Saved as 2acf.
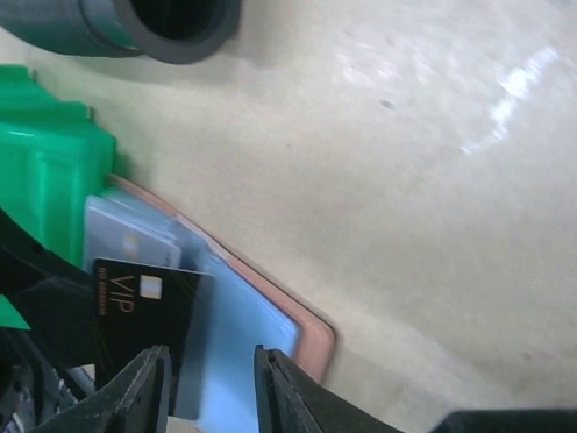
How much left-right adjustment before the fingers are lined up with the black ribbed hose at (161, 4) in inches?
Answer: left by 0.8 in
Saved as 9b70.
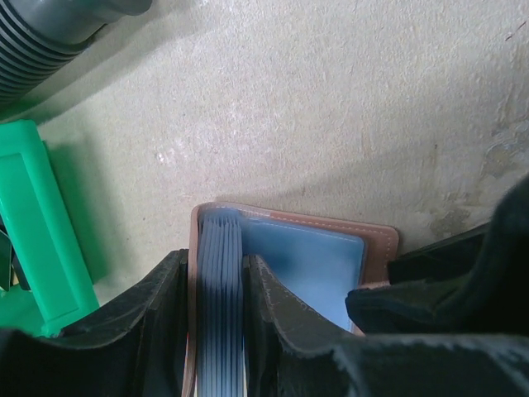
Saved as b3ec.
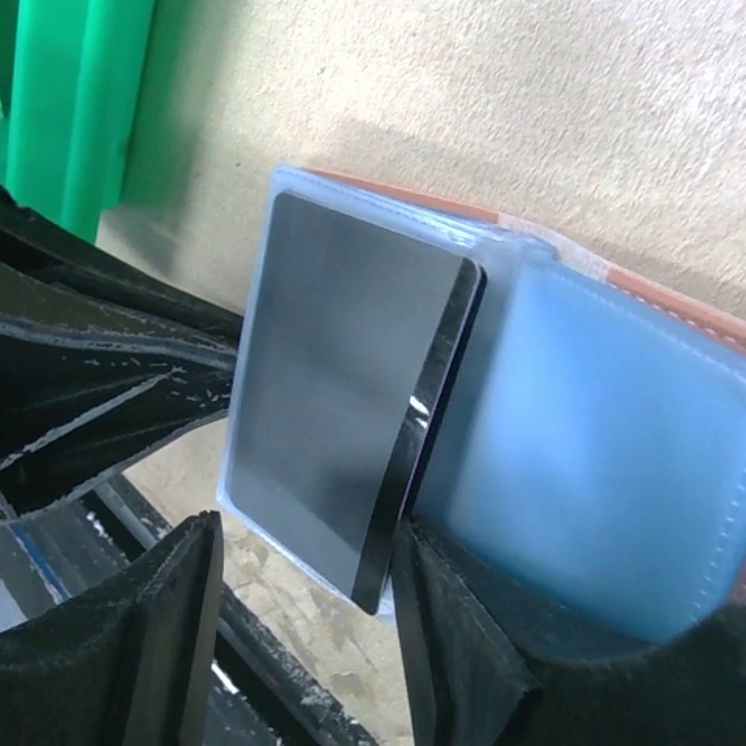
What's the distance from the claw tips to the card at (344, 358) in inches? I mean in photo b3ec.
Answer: about 1.3 in
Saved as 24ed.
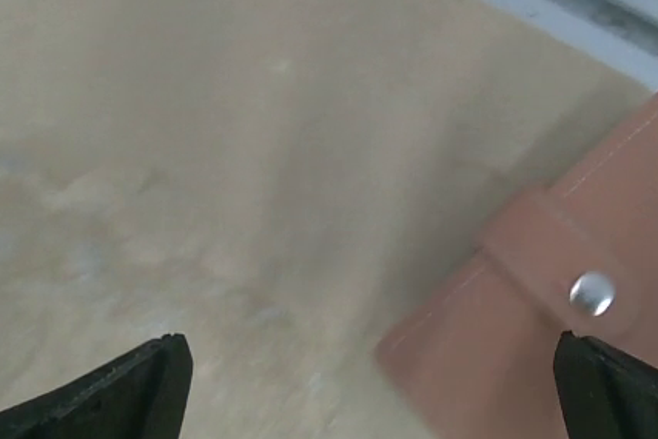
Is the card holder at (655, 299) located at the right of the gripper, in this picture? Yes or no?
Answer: yes
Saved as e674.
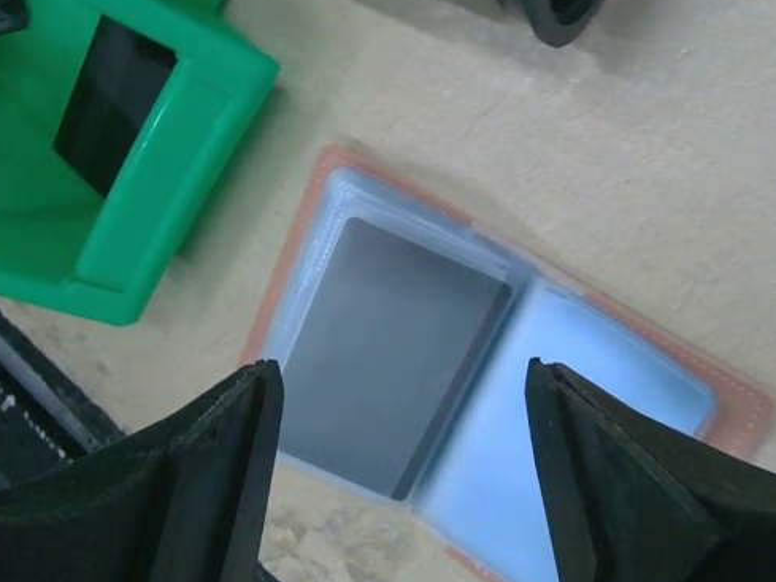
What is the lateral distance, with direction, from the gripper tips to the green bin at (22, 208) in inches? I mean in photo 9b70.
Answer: left by 4.0 in
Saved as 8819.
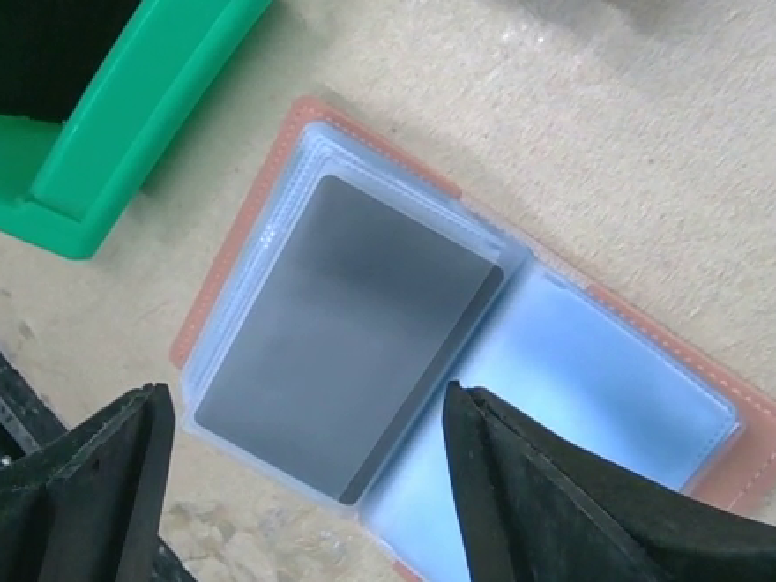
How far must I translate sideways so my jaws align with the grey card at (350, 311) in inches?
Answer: right by 0.4 in
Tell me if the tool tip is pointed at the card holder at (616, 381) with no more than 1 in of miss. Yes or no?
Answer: no
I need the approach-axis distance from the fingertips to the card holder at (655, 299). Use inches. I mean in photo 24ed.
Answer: about 0.8 in
